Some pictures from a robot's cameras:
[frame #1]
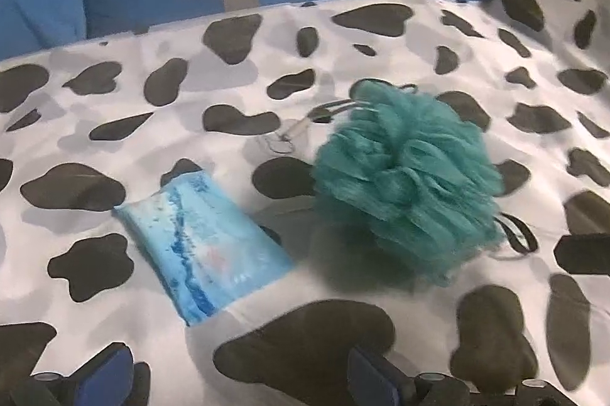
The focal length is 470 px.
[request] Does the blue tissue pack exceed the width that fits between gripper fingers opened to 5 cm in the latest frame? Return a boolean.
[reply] True
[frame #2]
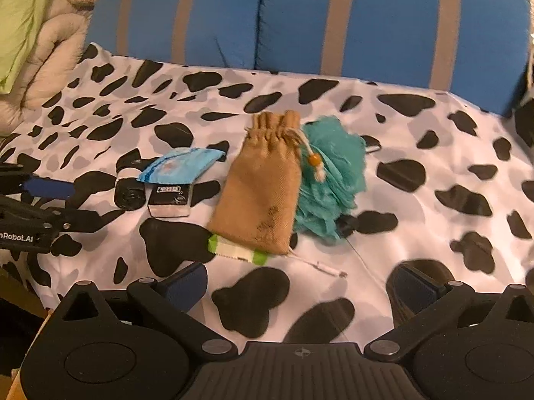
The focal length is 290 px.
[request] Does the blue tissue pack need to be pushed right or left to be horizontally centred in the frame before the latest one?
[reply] Right.
